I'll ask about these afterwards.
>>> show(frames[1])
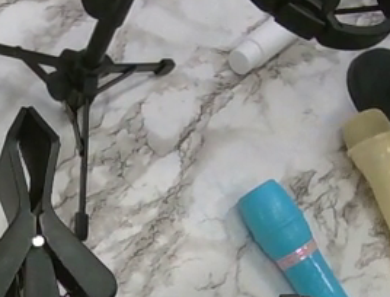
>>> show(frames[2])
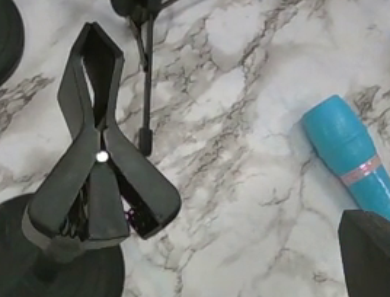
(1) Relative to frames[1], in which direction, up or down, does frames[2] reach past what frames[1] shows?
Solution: Down
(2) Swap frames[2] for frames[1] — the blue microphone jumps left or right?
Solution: Left
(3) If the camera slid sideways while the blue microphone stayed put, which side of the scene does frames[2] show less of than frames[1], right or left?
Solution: Right
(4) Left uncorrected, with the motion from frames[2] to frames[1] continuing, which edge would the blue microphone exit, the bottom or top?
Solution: Bottom
